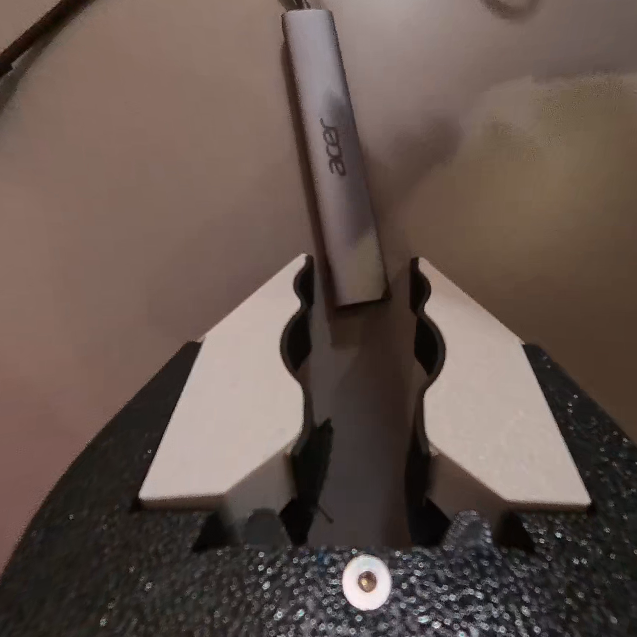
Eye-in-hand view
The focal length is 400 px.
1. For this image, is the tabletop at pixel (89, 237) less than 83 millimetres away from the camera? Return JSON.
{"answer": false}
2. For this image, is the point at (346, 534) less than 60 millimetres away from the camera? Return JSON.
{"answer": false}
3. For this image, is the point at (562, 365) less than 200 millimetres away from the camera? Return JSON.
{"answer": true}
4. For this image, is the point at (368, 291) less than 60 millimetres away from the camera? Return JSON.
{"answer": false}
